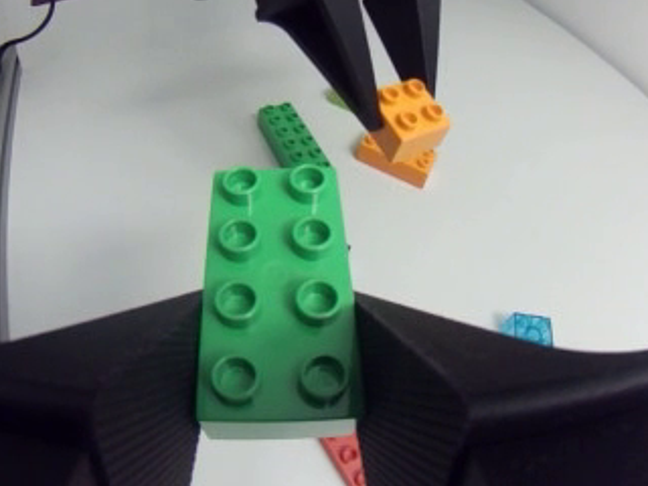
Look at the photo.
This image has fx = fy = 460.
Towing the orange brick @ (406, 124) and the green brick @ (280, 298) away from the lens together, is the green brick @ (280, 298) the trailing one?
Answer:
yes
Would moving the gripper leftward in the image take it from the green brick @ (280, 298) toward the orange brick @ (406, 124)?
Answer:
no
